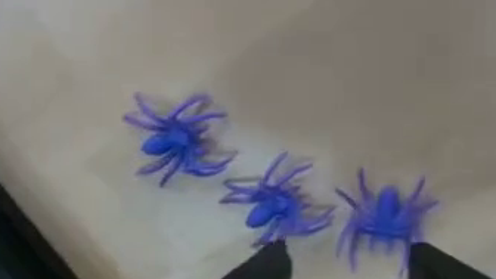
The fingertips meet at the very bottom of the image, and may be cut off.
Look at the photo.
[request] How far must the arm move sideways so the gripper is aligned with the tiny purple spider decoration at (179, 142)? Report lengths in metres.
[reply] 0.050 metres left
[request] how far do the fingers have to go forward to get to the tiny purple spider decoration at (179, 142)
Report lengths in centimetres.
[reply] ~4.1 centimetres
